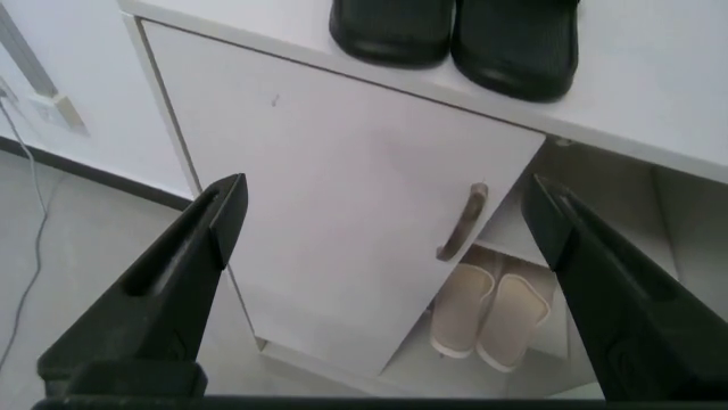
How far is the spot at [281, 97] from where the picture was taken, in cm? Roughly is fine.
25
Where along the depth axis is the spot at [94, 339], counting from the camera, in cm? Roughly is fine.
7
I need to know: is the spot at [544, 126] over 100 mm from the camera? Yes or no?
yes
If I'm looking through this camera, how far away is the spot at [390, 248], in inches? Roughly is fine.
14
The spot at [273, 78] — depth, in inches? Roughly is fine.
10
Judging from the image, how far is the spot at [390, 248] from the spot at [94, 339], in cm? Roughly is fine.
31
